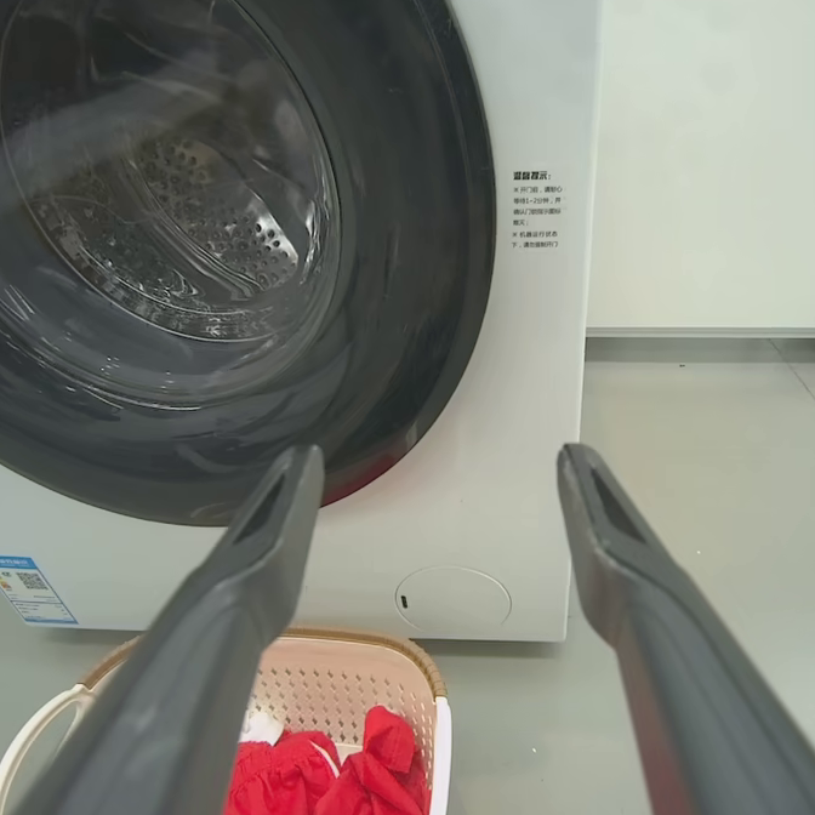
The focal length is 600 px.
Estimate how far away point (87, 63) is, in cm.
36.6
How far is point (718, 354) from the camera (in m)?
1.160
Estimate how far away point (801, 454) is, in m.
0.887
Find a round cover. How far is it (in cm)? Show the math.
Position in the image: (451, 598)
Endpoints: (399, 602), (511, 602)
Apparent span = 511 - 399 = 112 px
Physical span ≈ 10.5 cm
Distance from the camera = focal length * physical span / apparent span = 600 * 10.5 / 112 = 56.2 cm
